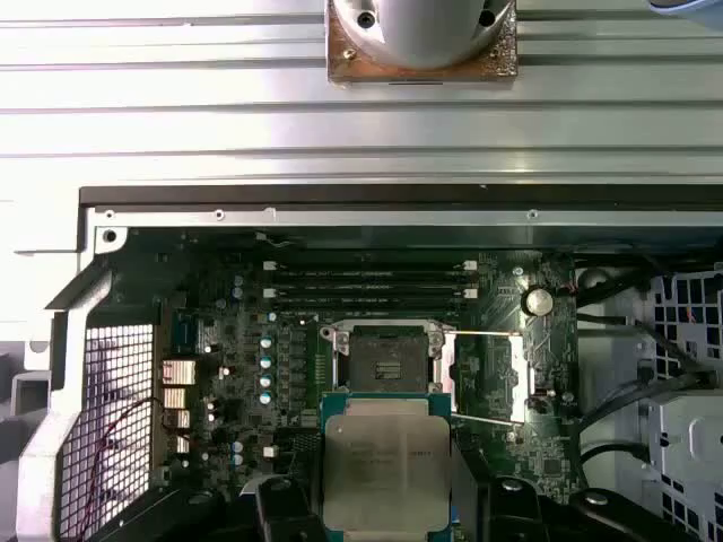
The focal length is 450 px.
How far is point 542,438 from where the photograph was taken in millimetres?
332

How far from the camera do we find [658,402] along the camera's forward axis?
0.257 m

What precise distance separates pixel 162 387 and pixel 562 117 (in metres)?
0.376

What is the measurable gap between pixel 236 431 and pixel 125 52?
331mm

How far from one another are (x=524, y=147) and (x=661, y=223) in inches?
7.64

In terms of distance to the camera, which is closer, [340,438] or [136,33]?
[340,438]

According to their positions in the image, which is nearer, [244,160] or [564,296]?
[564,296]

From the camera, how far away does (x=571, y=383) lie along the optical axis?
1.096 ft

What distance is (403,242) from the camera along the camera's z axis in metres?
0.319

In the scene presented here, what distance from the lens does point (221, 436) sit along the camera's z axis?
1.093 ft

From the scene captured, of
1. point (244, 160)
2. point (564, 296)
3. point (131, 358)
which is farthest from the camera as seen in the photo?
point (244, 160)

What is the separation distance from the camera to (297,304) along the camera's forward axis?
34.2cm

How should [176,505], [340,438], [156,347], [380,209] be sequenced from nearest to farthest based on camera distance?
[176,505] < [340,438] < [380,209] < [156,347]

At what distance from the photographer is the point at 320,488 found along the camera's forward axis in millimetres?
145

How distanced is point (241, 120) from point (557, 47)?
0.896 feet

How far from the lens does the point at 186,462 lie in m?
0.325

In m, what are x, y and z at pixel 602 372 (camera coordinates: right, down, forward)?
(0.191, 0.076, 0.349)

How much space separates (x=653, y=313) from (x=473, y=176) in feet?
0.572

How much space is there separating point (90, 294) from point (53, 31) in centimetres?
30.8

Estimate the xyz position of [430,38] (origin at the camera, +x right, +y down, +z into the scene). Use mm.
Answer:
(54, -177, 333)

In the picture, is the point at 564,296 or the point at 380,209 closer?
the point at 380,209

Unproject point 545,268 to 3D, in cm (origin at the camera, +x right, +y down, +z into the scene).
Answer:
(14.2, -0.6, 34.1)

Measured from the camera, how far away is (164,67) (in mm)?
380
